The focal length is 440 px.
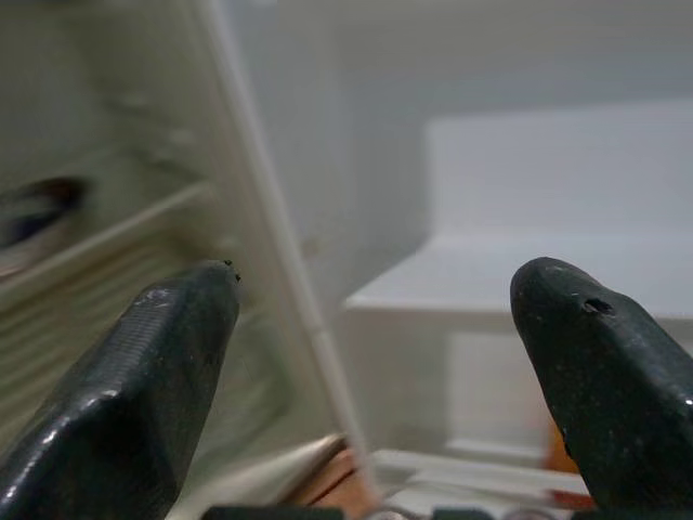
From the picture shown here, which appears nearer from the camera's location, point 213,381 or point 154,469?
point 154,469

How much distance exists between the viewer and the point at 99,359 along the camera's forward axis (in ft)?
0.204

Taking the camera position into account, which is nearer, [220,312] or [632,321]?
[632,321]

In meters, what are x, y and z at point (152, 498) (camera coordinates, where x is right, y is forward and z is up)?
(-0.030, 0.066, -0.036)

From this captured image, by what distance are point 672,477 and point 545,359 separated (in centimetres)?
3.2

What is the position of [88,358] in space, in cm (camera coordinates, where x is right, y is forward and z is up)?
(-3.8, 6.3, -1.4)

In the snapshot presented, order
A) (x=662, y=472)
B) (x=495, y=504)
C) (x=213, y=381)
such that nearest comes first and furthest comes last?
(x=662, y=472), (x=213, y=381), (x=495, y=504)

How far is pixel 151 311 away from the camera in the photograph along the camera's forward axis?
7.1 cm

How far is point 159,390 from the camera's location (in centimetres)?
6.4

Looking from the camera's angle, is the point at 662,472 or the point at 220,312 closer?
the point at 662,472

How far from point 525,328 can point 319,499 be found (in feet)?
2.043

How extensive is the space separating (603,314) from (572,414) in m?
0.020

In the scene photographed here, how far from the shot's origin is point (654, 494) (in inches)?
2.36

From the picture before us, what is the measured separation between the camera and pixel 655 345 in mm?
64

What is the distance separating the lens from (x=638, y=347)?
0.064 metres

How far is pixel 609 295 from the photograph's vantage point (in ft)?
0.245

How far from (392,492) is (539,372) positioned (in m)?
0.441

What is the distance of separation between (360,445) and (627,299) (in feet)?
1.465

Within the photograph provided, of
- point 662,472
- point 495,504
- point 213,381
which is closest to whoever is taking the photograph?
point 662,472

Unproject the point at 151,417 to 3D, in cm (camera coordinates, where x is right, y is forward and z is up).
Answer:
(-2.8, 6.2, -2.2)

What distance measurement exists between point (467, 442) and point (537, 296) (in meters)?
0.446

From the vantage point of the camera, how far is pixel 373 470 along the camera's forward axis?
0.485 meters

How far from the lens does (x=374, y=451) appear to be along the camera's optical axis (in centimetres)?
49.8
